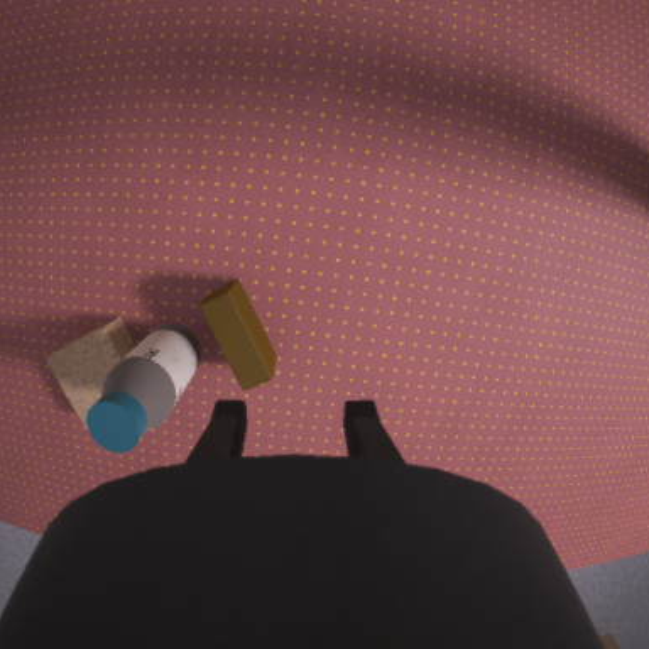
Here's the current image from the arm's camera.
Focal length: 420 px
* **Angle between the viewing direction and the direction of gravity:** 17°
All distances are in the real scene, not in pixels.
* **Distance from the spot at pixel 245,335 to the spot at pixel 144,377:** 6.6 cm
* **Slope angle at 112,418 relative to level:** 0°
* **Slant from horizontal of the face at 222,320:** 0°
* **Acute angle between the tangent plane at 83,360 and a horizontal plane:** 0°
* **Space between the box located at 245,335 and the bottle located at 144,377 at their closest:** 2.7 cm
